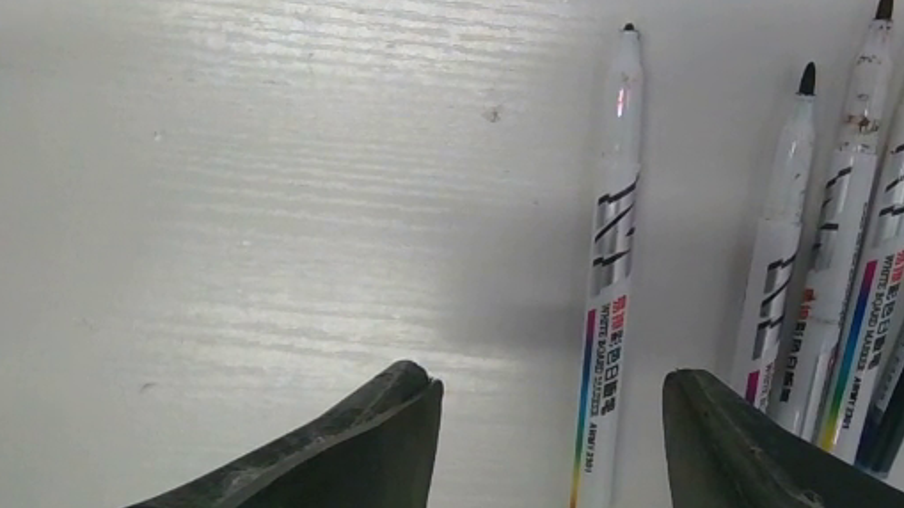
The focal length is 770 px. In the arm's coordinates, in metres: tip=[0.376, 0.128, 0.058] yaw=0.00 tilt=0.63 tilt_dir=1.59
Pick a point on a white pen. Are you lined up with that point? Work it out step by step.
White pen: at (601, 398)
Spot straight below the gripper: (552, 313)
Error right in the image ≈ 0.013 m
Error up in the image ≈ -0.020 m
Image right, in the arm's axes = (cos(yaw), sin(yaw)) = (cos(0.00), sin(0.00)) = (1.000, 0.000)
Image up, in the arm's axes = (-sin(yaw), cos(yaw)) = (0.000, 1.000)
Move = error right * image right + error up * image up = 0.013 * (1.000, 0.000) + (-0.020) * (0.000, 1.000) = (0.013, -0.020) m
Target = tip + move = (0.376, 0.128) + (0.013, -0.020) = (0.389, 0.108) m
Length of the move = sqrt(0.013^2 + (-0.020)^2) = 0.024 m
Lined up (within 0.02 m)? 0.024 >= 0.02, so no
